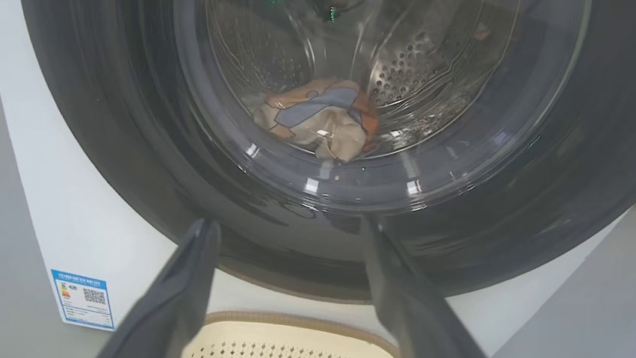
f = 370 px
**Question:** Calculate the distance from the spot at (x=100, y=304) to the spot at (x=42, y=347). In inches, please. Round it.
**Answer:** 4 inches

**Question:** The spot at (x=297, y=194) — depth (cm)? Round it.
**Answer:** 34 centimeters

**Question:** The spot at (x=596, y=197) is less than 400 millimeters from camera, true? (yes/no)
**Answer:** Yes

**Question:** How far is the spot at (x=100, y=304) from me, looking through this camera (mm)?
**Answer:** 433 millimeters

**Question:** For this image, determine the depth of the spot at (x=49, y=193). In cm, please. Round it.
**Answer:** 33 centimeters

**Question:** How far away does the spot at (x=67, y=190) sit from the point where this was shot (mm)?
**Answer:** 330 millimeters

